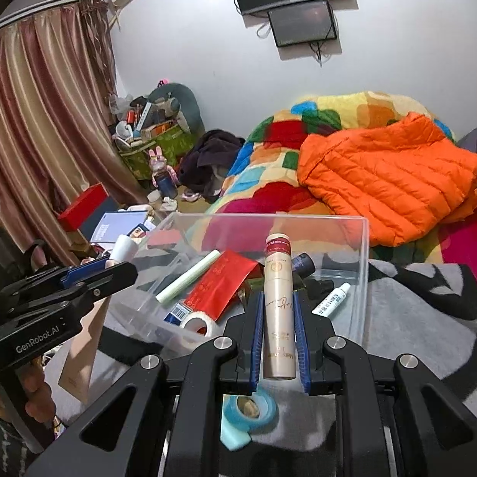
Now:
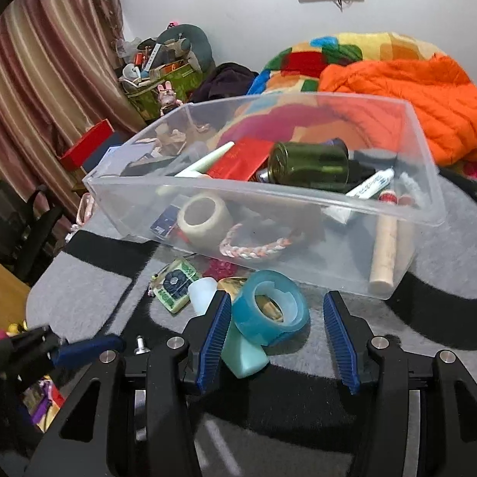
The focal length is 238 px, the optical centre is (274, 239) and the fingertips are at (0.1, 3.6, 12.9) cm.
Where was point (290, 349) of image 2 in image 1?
[265, 431]
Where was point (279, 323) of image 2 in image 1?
[256, 418]
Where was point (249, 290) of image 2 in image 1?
[234, 400]
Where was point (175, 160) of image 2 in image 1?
[168, 266]
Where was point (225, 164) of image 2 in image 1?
[212, 279]
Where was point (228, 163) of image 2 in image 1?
[214, 279]
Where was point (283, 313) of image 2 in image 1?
[259, 409]
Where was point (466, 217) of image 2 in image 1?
[415, 317]
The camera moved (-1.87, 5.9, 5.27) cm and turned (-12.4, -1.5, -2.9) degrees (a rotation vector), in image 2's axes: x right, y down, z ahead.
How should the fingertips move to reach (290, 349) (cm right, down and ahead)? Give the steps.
In image 1: (265, 431)
Lens distortion: too large to triangulate
Depth ≈ 12.5 cm
Right of the camera ≈ 0.9 cm
Down from the camera ≈ 6.3 cm
From the fingertips = (right, down, depth) - fingertips = (0.9, 6.3, 12.5) - (0.1, 3.6, 12.9) = (0.8, 2.7, -0.4) cm
Would closing now pinch that exact spot? no
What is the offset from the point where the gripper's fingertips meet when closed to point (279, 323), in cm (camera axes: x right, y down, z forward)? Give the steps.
In image 1: (256, 418)
Lens distortion: too large to triangulate
Depth ≈ 11.3 cm
Right of the camera ≈ 0.3 cm
Down from the camera ≈ 4.2 cm
From the fingertips = (right, down, depth) - fingertips = (0.3, 4.2, 11.3) - (0.1, 3.6, 12.9) = (0.2, 0.6, -1.6) cm
Would closing now pinch that exact spot? yes
